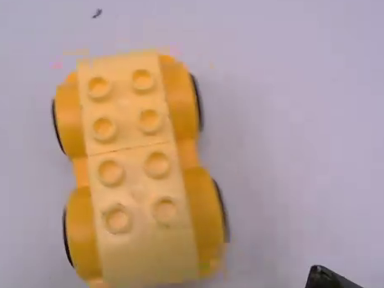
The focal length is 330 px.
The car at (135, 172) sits 3.7 centimeters from the gripper's fingertips.
